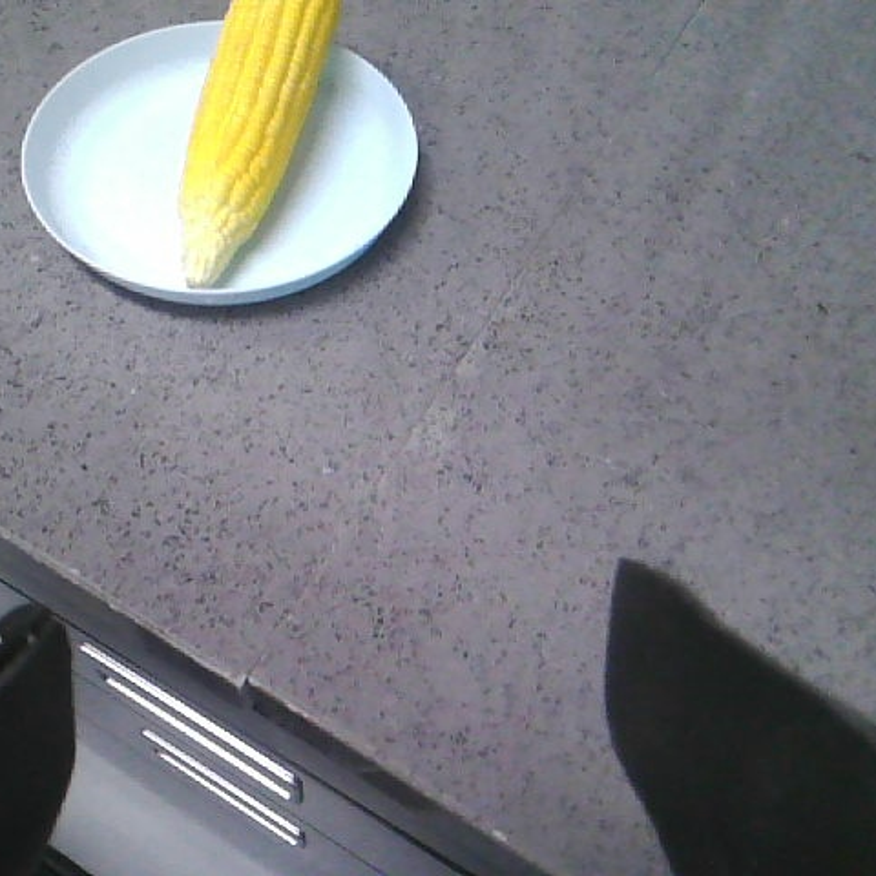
> Approach-axis distance from fingertips to the corn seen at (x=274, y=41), please.
Approx. 340 millimetres.
> Operator question: is the plate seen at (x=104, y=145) on the right of the gripper?
No.
> Say the depth of the plate.
Approx. 442 millimetres.
